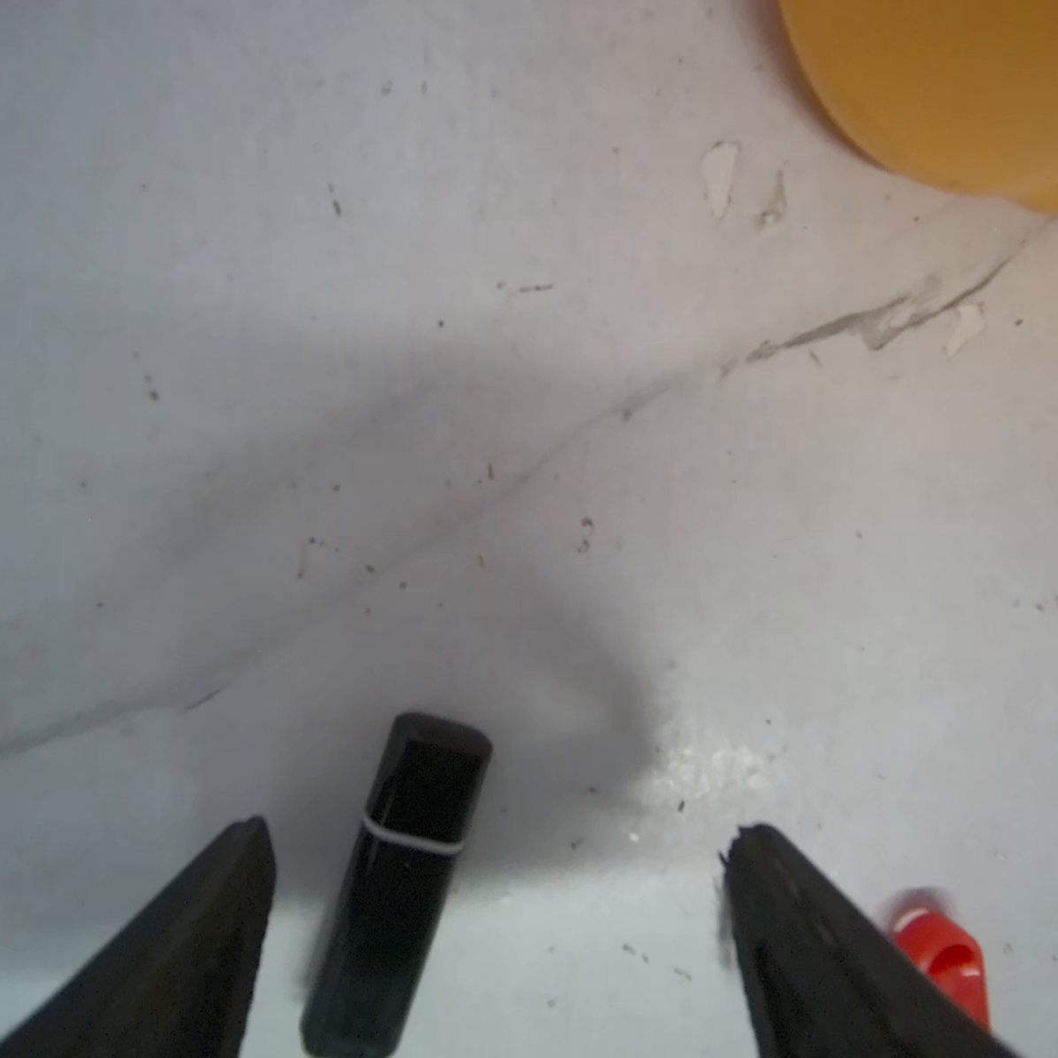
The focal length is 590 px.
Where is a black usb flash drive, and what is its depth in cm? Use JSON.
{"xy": [399, 881], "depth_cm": 9.8}
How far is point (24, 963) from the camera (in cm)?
9.8
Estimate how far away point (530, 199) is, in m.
0.10
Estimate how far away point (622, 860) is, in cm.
11.3
